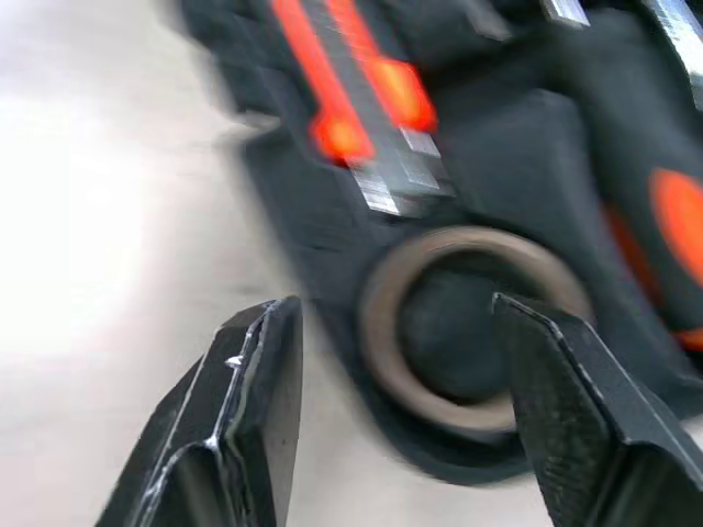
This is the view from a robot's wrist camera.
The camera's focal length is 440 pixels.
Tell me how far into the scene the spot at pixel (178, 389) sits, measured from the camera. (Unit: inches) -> 2.6 in.
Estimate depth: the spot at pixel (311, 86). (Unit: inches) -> 4.9 in.
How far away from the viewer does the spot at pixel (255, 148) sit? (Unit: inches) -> 5.1 in.
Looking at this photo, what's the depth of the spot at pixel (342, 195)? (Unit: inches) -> 4.6 in.
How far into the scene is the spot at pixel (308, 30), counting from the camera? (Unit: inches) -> 4.9 in.
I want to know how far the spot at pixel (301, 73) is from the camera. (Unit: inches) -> 5.0 in.
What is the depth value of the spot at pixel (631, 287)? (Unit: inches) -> 4.6 in.
